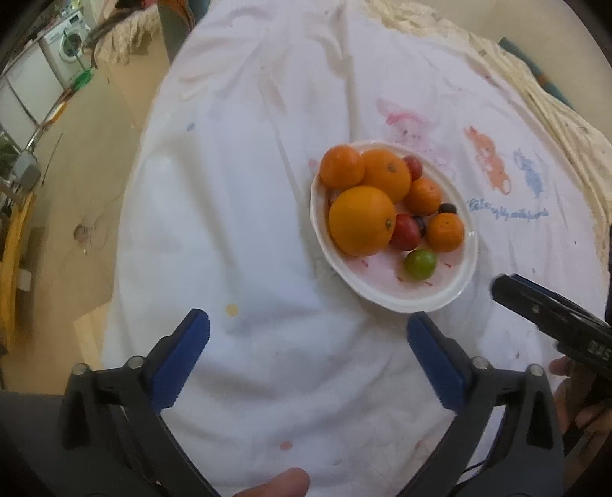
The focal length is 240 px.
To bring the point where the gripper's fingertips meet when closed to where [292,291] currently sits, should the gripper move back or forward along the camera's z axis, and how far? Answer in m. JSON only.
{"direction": "forward", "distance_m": 0.063}

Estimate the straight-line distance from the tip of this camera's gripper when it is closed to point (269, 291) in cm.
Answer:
6.4

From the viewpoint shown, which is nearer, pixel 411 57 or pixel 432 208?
pixel 432 208

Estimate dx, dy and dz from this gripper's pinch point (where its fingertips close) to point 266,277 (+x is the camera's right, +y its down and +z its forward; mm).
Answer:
(-33, -9, 59)

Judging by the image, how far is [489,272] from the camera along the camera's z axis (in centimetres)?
22.2

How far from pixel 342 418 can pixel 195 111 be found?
33.2cm

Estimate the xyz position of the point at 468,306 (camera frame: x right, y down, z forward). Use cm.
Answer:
(18.4, 6.9, 21.7)

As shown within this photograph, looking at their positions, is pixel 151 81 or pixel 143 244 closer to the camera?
pixel 143 244

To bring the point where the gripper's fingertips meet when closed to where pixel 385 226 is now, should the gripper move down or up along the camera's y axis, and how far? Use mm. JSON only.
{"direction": "up", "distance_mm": 50}

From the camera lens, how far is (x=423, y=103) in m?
0.317

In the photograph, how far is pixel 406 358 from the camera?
0.638ft

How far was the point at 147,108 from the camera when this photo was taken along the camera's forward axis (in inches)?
22.69

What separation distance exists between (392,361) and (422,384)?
0.045m

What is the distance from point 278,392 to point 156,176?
0.231 m

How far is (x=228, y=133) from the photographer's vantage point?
219 mm

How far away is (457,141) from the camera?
29.4 centimetres

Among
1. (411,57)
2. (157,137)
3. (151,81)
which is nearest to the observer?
(157,137)

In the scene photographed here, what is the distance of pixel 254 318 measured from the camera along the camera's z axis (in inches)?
6.95

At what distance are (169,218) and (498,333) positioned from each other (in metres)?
0.378

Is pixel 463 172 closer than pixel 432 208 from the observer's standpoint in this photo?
No

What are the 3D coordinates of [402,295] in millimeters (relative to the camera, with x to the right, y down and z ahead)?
(89, 47, 205)

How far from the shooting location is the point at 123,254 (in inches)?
7.06

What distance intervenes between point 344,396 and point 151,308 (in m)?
0.178

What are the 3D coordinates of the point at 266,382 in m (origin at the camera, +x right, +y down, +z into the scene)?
(-0.032, 0.107, 0.161)

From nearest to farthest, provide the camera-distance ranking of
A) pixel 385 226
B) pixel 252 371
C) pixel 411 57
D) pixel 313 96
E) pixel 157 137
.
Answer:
1. pixel 252 371
2. pixel 385 226
3. pixel 157 137
4. pixel 313 96
5. pixel 411 57

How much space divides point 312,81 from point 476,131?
31.2 centimetres

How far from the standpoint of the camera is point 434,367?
74 millimetres
